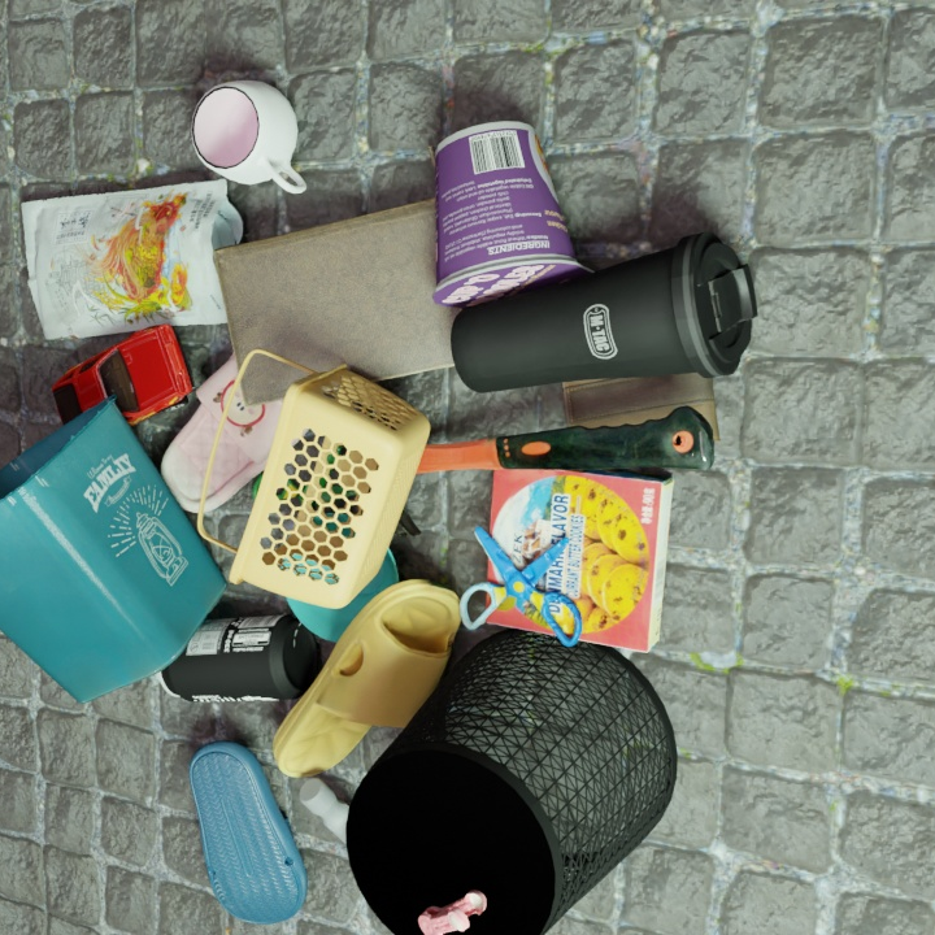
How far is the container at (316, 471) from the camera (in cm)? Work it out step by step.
Opposite edges: (368, 378), (299, 602)
Physical size ≈ 19.9 cm
Size in the image = √((368 − 299)² + (602 − 378)²) = 234 px
Focal length ≈ 1190 px
Depth = focal length × physical size ÷ size in the image = 1190 × 19.9 ÷ 234 = 101.2 cm
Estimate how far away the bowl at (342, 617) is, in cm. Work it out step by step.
Opposite edges: (295, 616), (398, 566)
Physical size ≈ 10.6 cm
Size in the image = √((398 − 295)² + (616 − 566)²) = 114 px
Depth = focal length × physical size ÷ size in the image = 1190 × 10.6 ÷ 114 = 110.6 cm
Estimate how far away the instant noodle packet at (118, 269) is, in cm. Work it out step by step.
Opposite edges: (26, 261), (242, 239)
Physical size ≈ 21.6 cm
Size in the image = √((242 − 26)² + (261 − 239)²) = 217 px
Depth = focal length × physical size ÷ size in the image = 1190 × 21.6 ÷ 217 = 118.5 cm
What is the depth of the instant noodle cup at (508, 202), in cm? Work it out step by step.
Opposite edges: (494, 121), (494, 298)
Physical size ≈ 14.3 cm
Size in the image = 298 − 121 = 177 px
Depth = focal length × physical size ÷ size in the image = 1190 × 14.3 ÷ 177 = 96.1 cm
